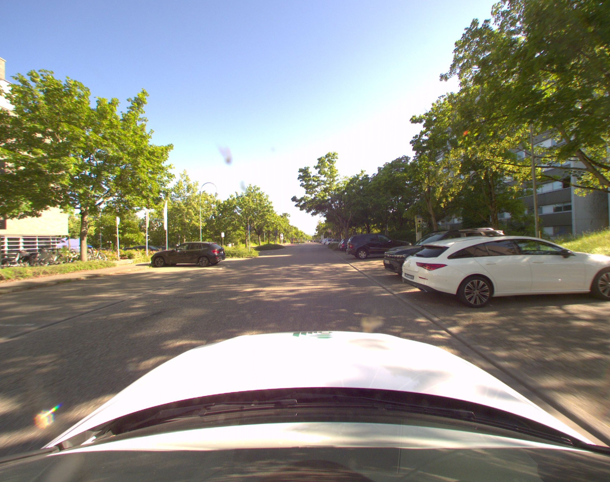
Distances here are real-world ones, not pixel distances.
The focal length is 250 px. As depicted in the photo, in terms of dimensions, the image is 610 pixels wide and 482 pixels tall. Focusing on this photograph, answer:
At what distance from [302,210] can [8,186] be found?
25.4m

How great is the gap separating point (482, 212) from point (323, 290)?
1954 cm

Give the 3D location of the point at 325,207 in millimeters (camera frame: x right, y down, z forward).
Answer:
(2695, -4500, 32833)

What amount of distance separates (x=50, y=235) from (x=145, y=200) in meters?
16.8

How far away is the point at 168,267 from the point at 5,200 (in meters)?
6.93

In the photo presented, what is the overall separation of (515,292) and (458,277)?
4.13 ft

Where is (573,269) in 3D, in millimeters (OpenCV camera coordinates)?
(5575, 575, 5007)

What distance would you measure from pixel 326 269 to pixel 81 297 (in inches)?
356

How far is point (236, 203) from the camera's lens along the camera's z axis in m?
40.5

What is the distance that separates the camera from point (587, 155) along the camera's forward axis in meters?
12.2

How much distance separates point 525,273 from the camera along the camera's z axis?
16.5 feet

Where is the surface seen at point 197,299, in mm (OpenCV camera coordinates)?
(-2844, 1520, 6549)

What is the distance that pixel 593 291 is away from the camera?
4.96 meters

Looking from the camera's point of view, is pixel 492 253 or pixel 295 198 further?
pixel 295 198

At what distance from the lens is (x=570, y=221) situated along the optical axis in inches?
1174

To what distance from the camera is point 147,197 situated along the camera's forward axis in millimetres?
13334

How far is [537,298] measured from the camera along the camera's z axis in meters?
5.27

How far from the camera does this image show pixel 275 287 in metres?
7.84

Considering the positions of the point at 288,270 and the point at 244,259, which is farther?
the point at 244,259

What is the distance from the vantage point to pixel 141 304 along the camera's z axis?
20.6 feet

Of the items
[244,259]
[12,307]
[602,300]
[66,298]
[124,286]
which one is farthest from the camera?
[244,259]

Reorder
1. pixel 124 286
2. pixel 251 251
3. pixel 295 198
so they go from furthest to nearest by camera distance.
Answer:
pixel 295 198
pixel 251 251
pixel 124 286

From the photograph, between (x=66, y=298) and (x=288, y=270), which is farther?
(x=288, y=270)
